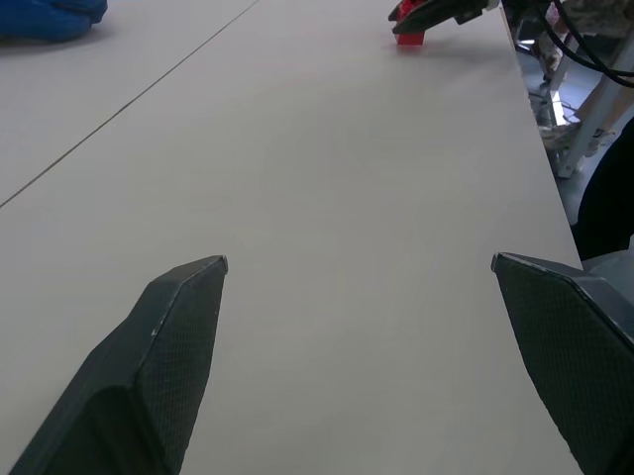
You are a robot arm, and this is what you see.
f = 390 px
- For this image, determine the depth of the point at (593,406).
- around 6.6 centimetres
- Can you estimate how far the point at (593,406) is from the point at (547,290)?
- around 2.2 centimetres
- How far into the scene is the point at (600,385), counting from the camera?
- around 6.5 centimetres
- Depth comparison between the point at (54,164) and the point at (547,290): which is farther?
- the point at (54,164)
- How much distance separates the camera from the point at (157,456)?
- around 6.2 centimetres
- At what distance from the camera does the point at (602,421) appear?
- around 6.4 centimetres
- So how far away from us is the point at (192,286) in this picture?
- around 7.8 centimetres
